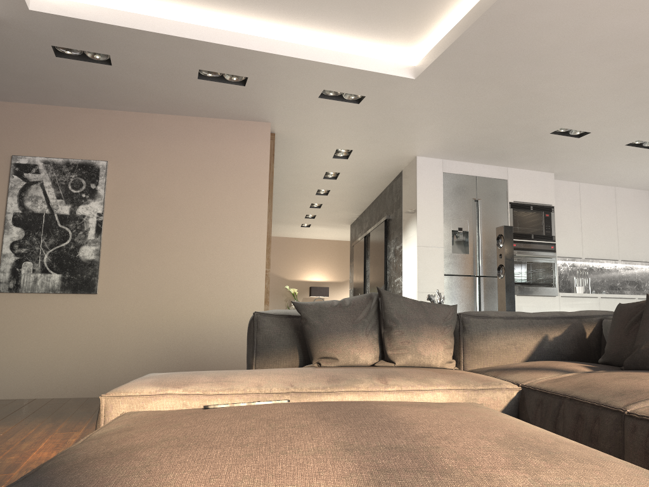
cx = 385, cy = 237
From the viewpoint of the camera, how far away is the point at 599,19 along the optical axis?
3477mm

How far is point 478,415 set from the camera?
50.2 inches

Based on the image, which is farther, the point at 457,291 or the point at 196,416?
the point at 457,291

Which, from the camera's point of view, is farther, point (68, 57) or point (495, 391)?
point (68, 57)

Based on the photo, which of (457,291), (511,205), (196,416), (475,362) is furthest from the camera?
(511,205)

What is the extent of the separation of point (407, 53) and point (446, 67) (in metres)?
0.37

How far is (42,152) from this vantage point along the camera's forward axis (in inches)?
190

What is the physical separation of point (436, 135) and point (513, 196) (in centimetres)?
161

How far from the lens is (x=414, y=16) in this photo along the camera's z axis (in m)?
3.80

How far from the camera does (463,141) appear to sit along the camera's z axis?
19.1 feet

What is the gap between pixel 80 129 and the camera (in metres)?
4.93

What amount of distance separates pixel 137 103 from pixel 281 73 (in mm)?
1478

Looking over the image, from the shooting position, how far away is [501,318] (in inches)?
119

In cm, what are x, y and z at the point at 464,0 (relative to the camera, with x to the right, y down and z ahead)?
(51, -153, 361)

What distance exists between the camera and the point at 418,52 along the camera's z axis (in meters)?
4.31

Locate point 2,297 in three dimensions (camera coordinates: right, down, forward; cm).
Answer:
(-317, 49, 460)

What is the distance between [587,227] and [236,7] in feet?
17.8

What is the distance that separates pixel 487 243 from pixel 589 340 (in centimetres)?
351

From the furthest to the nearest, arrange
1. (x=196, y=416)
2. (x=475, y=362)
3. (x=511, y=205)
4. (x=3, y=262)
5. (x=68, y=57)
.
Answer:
1. (x=511, y=205)
2. (x=3, y=262)
3. (x=68, y=57)
4. (x=475, y=362)
5. (x=196, y=416)

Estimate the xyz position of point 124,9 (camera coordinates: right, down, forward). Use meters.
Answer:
(-1.74, -1.52, 3.72)

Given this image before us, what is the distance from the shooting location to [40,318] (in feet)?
15.2

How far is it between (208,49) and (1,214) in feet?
7.96

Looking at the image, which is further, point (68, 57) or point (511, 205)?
point (511, 205)
